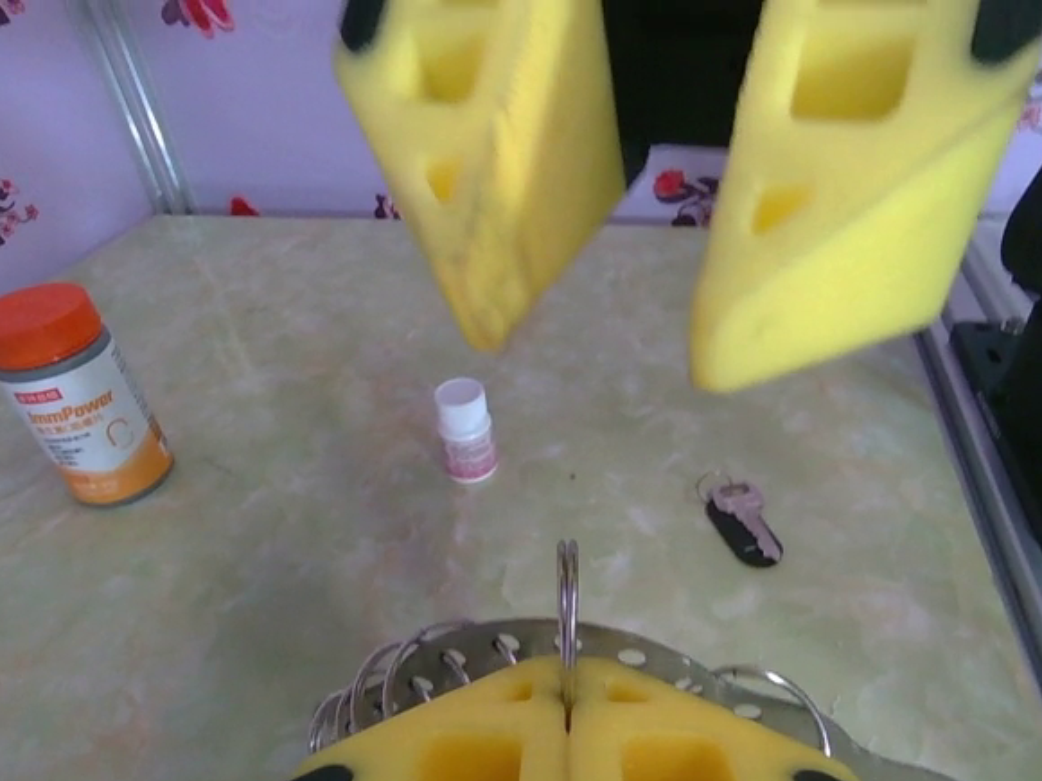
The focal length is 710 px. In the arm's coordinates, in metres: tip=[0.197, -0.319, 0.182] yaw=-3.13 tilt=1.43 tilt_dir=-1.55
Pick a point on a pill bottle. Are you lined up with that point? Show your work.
Pill bottle: pixel (76, 395)
Spot straight below the gripper: below the picture
Error right in the picture ≈ -0.245 m
Error up in the picture ≈ 0.216 m
Picture right, in the arm's axes = (cos(yaw), sin(yaw)) = (cos(-3.13), sin(-3.13)) = (-1.000, -0.012)
Picture up, in the arm's axes = (-sin(yaw), cos(yaw)) = (0.012, -1.000)
Move = error right × picture right + error up × picture up = -0.245 × (-1.000, -0.012) + 0.216 × (0.012, -1.000) = (0.248, -0.213) m
Target = tip + move = (0.197, -0.319) + (0.248, -0.213) = (0.445, -0.532) m
Length of the move = √(0.248² + (-0.213)²) = 0.327 m
Lined up (within 0.02 m)? 0.327 ≥ 0.02, so no
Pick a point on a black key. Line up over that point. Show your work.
Black key: pixel (741, 521)
Spot straight below the gripper: below the picture
Error right in the picture ≈ 0.070 m
Error up in the picture ≈ 0.188 m
Picture right, in the arm's axes = (cos(yaw), sin(yaw)) = (cos(-3.13), sin(-3.13)) = (-1.000, -0.012)
Picture up, in the arm's axes = (-sin(yaw), cos(yaw)) = (0.012, -1.000)
Move = error right × picture right + error up × picture up = 0.070 × (-1.000, -0.012) + 0.188 × (0.012, -1.000) = (-0.068, -0.189) m
Target = tip + move = (0.197, -0.319) + (-0.068, -0.189) = (0.129, -0.508) m
Length of the move = √((-0.068)² + (-0.189)²) = 0.201 m
Lined up already (within 0.02 m)? 0.201 ≥ 0.02, so no
